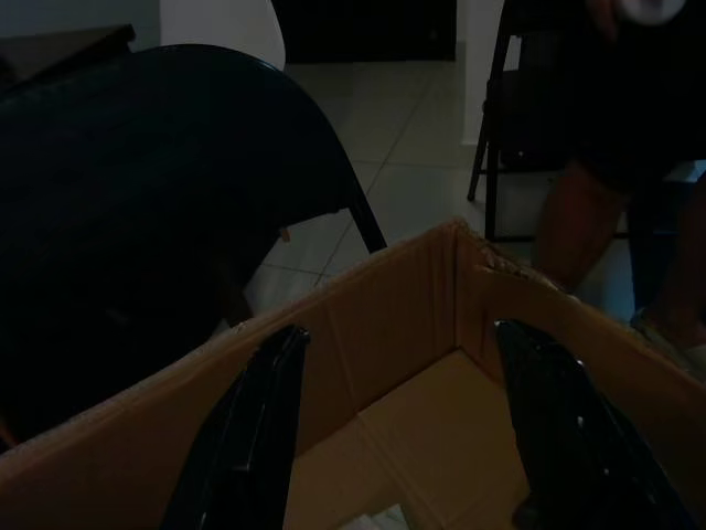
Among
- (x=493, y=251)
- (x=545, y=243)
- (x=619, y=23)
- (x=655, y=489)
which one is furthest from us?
(x=545, y=243)

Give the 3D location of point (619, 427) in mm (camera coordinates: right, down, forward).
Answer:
(43, 26, 73)

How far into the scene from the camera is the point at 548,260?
31.76 inches

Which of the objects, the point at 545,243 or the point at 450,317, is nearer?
the point at 450,317

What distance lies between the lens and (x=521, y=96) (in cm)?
84.9

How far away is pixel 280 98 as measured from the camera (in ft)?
1.399

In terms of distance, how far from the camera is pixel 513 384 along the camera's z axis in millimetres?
100

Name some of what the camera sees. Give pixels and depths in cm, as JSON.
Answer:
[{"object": "box wall", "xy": [424, 292], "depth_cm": 35.6}]

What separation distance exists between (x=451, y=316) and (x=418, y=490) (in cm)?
13.8

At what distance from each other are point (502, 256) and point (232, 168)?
26.4cm

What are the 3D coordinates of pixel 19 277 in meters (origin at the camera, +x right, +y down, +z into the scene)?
(-0.285, 0.005, 0.377)

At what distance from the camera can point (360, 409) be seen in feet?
1.215

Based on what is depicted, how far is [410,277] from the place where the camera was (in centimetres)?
34.4

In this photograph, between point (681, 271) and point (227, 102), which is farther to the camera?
point (681, 271)

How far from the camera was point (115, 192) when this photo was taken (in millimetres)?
392

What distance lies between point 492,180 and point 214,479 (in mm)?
943

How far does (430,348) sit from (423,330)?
0.90 inches

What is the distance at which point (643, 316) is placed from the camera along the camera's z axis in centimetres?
90.5
